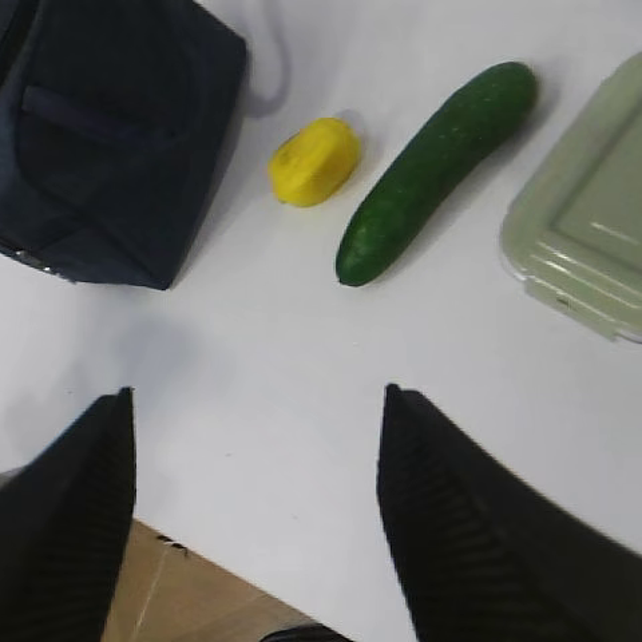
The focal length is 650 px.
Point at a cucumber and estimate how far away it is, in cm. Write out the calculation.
Pixel: (490, 107)
Opposite edges: (335, 271), (526, 67)
Apparent span = sqrt((526 - 335)**2 + (271 - 67)**2) = 279 px
Physical span ~ 16.9 cm
Depth = focal length * physical span / apparent span = 650 * 16.9 / 279 = 39.4 cm
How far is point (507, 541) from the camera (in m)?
0.07
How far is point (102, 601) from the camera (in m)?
0.10
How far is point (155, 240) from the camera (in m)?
0.47
